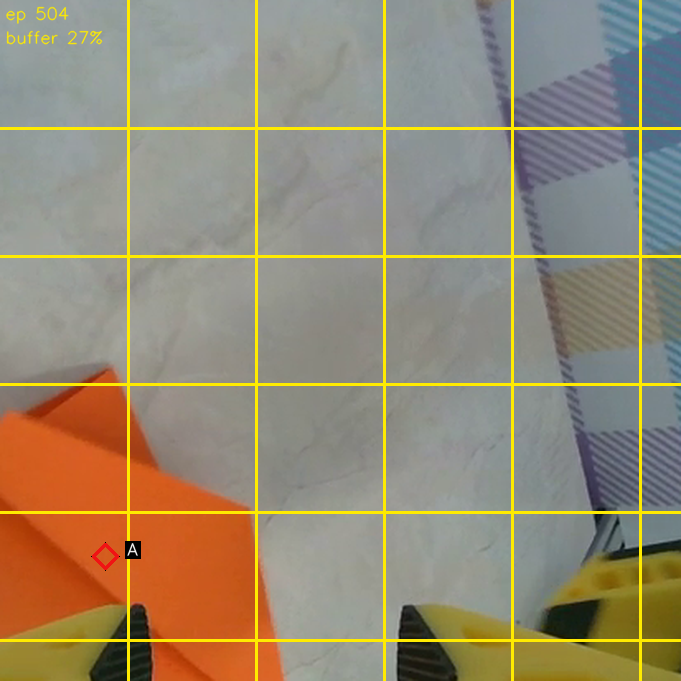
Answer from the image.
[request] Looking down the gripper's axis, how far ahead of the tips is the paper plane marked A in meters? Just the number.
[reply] 0.096
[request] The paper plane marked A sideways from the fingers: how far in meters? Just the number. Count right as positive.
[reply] -0.053
